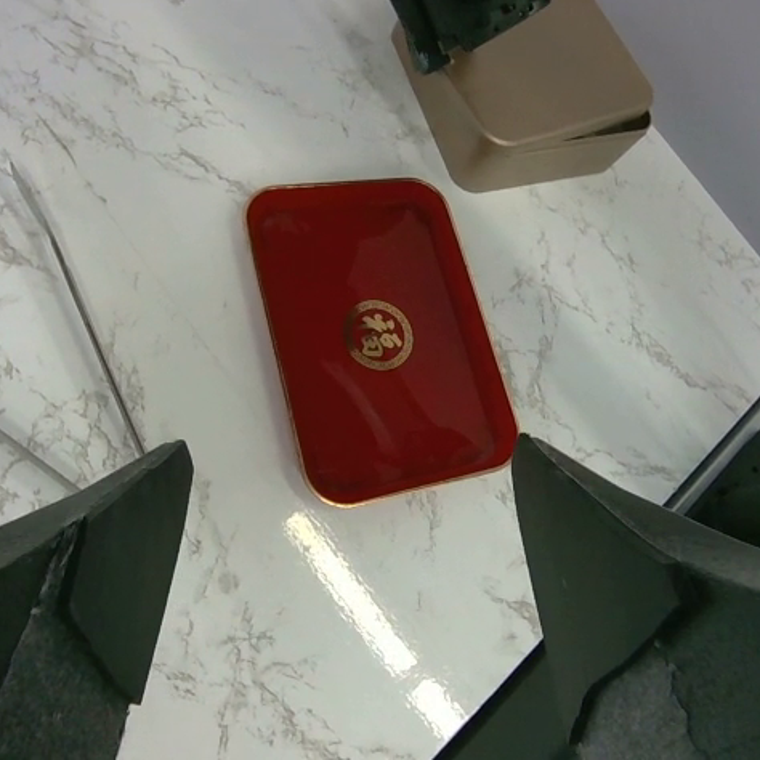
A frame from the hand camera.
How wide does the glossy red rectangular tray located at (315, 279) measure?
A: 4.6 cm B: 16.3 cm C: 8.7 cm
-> B: 16.3 cm
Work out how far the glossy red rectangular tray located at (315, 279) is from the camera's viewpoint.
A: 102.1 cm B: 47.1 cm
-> B: 47.1 cm
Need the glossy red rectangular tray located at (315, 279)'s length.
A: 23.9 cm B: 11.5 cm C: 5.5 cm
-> A: 23.9 cm
